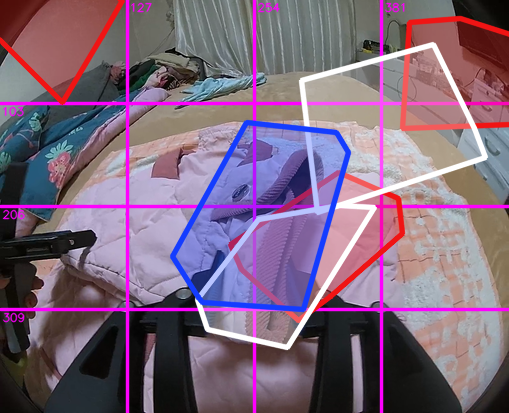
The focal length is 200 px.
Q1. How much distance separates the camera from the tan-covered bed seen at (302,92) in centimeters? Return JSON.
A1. {"answer_cm": 73.4}

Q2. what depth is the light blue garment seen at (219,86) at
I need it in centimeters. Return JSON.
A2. {"answer_cm": 82.5}

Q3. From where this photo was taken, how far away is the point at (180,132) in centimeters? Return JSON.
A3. {"answer_cm": 57.1}

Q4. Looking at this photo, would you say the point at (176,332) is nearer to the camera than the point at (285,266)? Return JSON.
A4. {"answer": true}

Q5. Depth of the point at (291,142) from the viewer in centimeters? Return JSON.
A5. {"answer_cm": 39.6}

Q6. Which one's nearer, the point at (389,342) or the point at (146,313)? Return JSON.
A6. {"answer": "point at (389,342)"}

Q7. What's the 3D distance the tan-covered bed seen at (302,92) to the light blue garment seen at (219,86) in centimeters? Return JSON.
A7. {"answer_cm": 40.5}

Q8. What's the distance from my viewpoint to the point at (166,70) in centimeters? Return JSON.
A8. {"answer_cm": 148.3}

